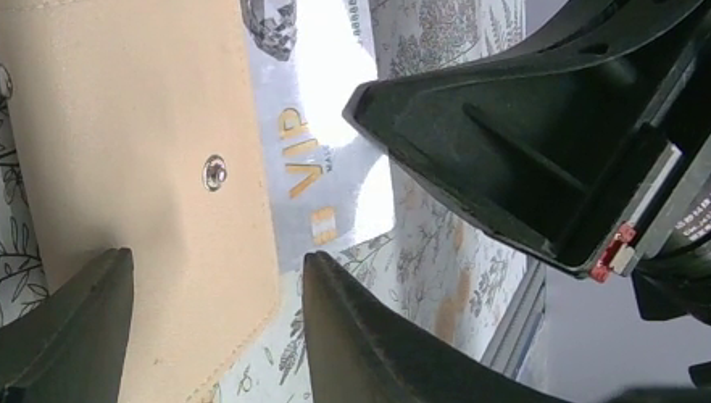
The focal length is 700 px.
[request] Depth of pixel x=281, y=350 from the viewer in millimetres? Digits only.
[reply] 237
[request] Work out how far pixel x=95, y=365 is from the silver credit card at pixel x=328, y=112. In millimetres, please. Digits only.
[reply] 128
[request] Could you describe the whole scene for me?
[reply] A tan, stitched item that looks like leather lies on a surface covered with a botanical print, with a shiny silver card partly showing beside it. Dark gripper parts reach in from the bottom and the right. Beyond the edge of the patterned surface is a plain greyish area.
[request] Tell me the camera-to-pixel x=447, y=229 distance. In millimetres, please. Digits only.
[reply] 406
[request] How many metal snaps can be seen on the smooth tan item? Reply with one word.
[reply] One
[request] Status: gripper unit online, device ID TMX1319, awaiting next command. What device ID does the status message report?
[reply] TMX1319
